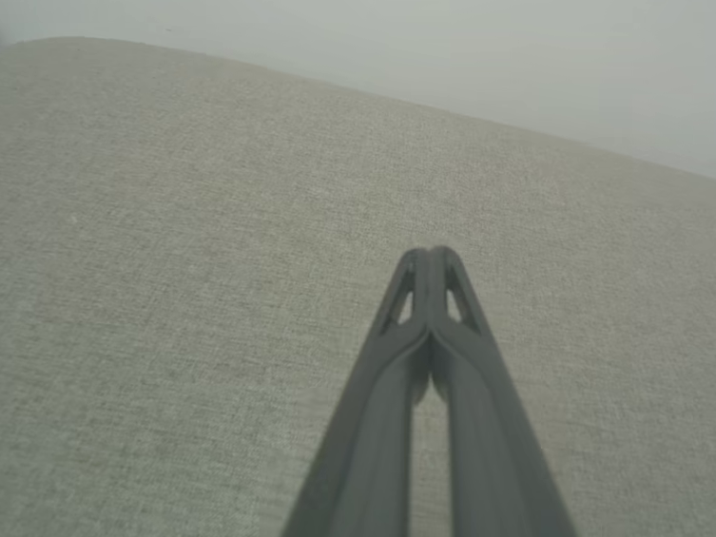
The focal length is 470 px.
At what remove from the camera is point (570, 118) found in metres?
0.60

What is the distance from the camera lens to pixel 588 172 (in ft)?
1.22

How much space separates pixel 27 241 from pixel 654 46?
654 mm

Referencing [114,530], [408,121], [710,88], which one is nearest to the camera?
[114,530]

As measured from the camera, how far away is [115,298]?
0.23 meters

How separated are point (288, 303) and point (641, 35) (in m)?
0.57

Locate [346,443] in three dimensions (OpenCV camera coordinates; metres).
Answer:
(-0.001, 0.023, 0.065)

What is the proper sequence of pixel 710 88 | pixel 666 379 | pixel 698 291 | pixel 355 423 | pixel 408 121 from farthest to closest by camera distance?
pixel 710 88 → pixel 408 121 → pixel 698 291 → pixel 666 379 → pixel 355 423

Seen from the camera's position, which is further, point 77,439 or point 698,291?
point 698,291

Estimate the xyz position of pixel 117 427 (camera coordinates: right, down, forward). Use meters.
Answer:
(-0.085, 0.057, 0.190)

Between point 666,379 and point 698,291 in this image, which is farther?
point 698,291

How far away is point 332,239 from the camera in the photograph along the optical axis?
27.2 cm

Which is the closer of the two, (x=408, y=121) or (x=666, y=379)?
(x=666, y=379)

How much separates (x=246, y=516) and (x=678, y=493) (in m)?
0.18

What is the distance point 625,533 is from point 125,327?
0.731 ft

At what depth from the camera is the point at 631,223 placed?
318mm

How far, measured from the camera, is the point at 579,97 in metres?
0.58

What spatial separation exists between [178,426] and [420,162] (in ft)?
0.78

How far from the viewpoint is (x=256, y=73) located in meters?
0.45

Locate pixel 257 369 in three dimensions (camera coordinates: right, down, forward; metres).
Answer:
(-0.041, 0.042, 0.211)

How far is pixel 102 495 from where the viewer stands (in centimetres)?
17.5

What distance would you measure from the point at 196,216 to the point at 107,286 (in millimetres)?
60

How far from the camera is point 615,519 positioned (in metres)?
0.18
